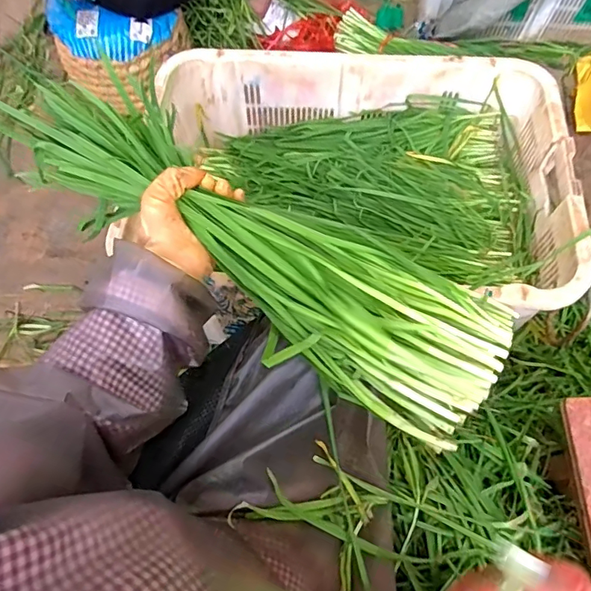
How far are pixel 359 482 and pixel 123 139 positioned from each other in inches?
16.71

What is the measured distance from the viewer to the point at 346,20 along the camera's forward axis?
1164mm

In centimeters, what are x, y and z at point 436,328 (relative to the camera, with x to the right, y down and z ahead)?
(11.8, 2.9, 39.5)

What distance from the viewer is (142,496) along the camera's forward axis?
28.8cm

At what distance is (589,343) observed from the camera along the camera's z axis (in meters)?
0.931

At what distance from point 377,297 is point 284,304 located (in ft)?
0.254

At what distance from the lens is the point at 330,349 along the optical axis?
15.77 inches

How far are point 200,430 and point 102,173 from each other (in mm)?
263

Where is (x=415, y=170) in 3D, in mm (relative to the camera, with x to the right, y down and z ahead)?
(209, -216, 842)

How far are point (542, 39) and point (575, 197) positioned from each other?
0.873 metres

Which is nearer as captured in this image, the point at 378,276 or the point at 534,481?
the point at 378,276

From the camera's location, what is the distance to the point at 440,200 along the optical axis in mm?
813

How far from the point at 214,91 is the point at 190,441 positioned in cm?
69.5

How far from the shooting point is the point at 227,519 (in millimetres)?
425

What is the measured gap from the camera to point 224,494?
0.428m

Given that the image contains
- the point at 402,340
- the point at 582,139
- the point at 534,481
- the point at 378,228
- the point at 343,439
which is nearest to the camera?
the point at 402,340

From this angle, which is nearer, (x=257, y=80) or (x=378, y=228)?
(x=378, y=228)

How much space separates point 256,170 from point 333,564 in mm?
675

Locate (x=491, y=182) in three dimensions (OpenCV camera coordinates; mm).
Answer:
(347, -197, 856)

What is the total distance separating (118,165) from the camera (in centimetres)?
45.0

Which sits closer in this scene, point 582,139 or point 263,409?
point 263,409

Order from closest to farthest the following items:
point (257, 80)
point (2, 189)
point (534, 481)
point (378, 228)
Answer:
1. point (534, 481)
2. point (378, 228)
3. point (257, 80)
4. point (2, 189)

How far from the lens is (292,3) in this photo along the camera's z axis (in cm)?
127.9
